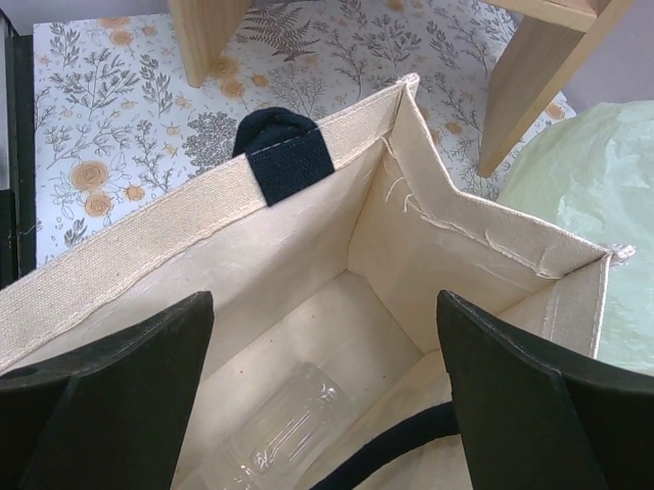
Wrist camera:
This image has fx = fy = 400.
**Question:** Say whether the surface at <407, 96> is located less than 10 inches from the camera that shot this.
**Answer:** Yes

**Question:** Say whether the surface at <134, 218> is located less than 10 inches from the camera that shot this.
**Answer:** Yes

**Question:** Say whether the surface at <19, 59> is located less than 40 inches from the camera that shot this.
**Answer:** Yes

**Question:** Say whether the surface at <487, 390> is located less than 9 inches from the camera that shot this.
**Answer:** Yes

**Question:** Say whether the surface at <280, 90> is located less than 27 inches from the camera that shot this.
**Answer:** Yes

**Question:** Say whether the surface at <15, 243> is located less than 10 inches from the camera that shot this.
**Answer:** No

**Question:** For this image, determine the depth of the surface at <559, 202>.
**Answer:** 10.0 inches

